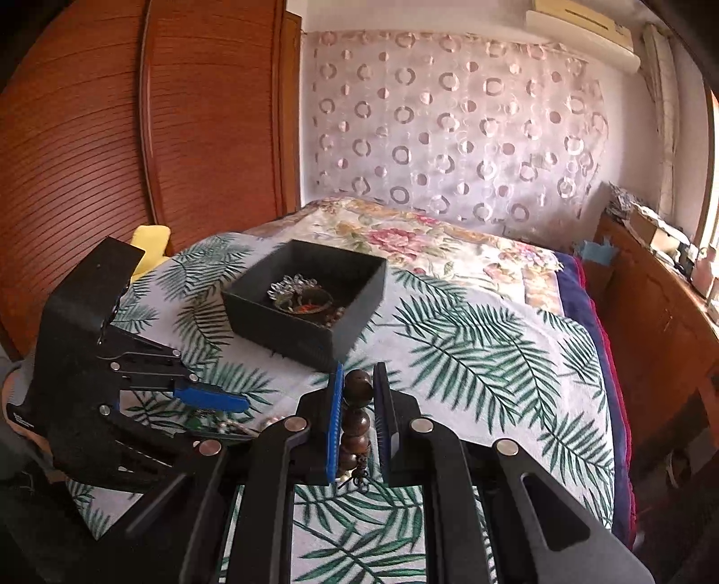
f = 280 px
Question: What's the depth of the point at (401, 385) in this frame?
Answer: 0.232m.

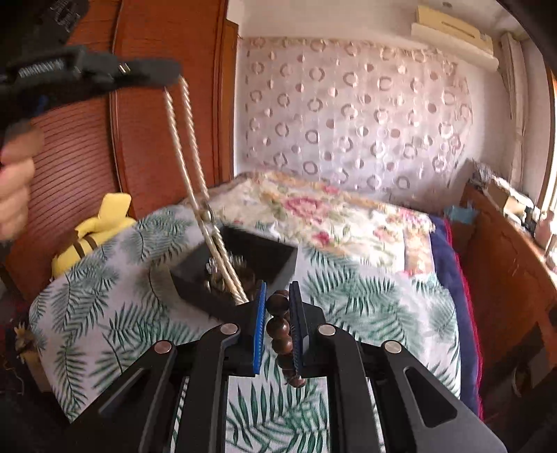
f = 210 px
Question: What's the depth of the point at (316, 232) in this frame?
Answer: 0.950m.

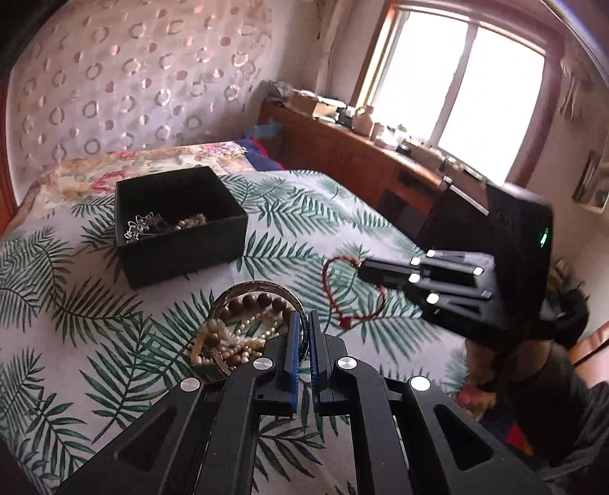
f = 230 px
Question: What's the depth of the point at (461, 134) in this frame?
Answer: 1.201m.

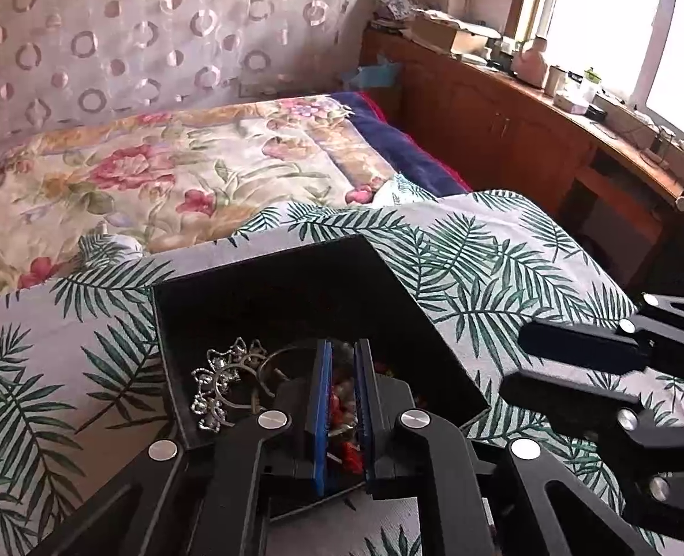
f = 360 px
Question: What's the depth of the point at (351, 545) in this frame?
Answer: 0.141m.

